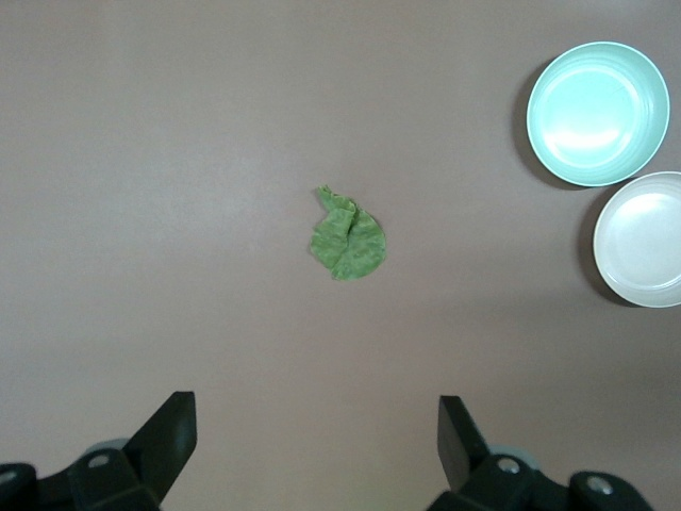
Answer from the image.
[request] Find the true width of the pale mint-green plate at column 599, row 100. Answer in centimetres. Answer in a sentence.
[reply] Edge to edge, the pale mint-green plate at column 599, row 100 spans 19.7 centimetres.
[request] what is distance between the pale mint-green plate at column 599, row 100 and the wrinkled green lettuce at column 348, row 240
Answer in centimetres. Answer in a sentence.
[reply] From the pale mint-green plate at column 599, row 100 to the wrinkled green lettuce at column 348, row 240 it is 41.8 centimetres.
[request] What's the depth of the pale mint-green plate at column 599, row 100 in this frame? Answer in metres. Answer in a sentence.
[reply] The range from the camera to the pale mint-green plate at column 599, row 100 is 0.593 metres.
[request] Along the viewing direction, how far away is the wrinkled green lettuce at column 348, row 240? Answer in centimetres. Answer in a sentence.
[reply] Looking through the camera, the wrinkled green lettuce at column 348, row 240 is about 62.9 centimetres away.
